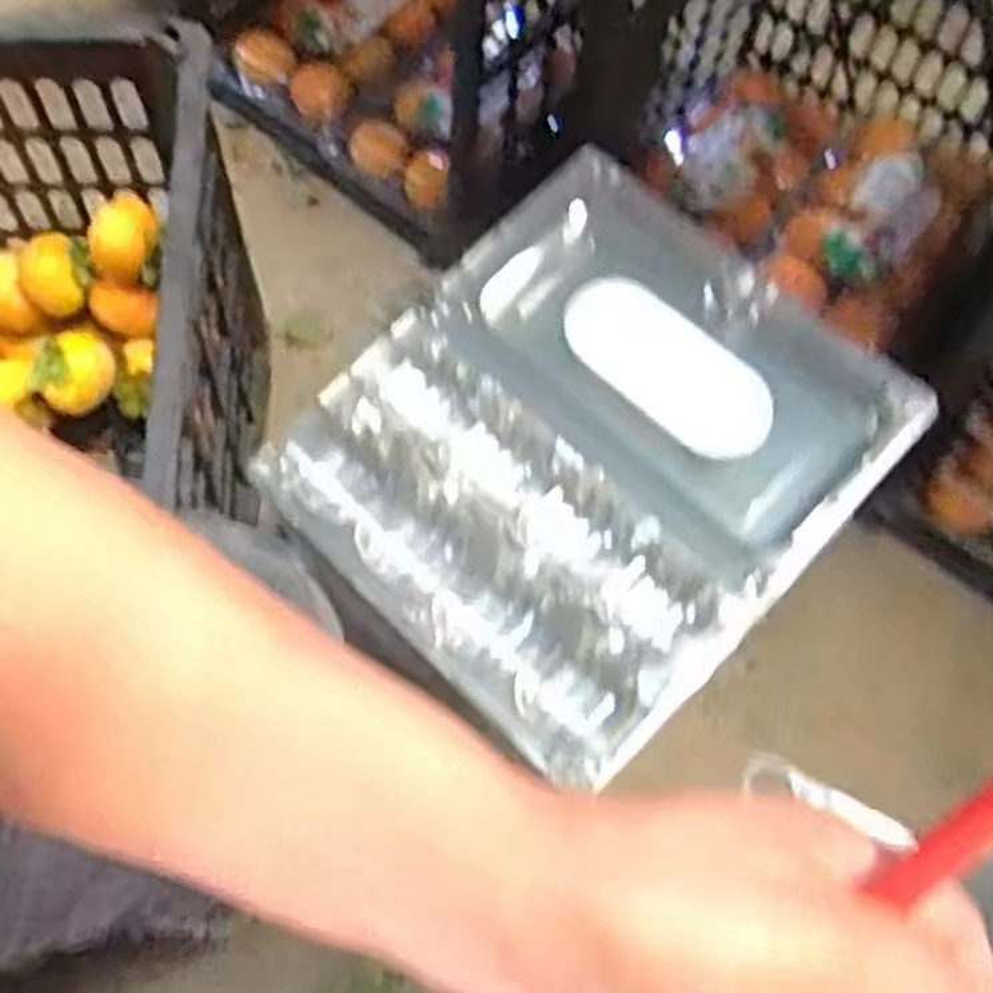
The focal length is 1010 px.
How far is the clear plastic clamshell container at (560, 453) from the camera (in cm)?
58.4
